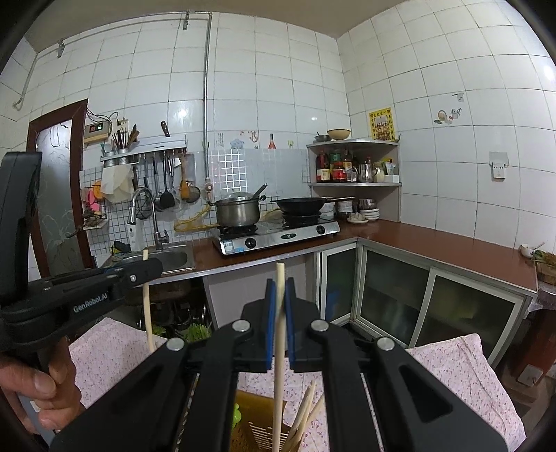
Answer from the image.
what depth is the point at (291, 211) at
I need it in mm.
1289 millimeters.
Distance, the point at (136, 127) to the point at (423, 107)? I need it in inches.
79.4 inches.
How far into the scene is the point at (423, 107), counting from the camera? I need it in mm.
1114 millimeters.
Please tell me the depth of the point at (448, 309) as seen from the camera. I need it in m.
0.735 meters.
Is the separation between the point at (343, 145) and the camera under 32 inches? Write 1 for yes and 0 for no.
0
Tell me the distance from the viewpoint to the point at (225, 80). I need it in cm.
127.7 centimeters.
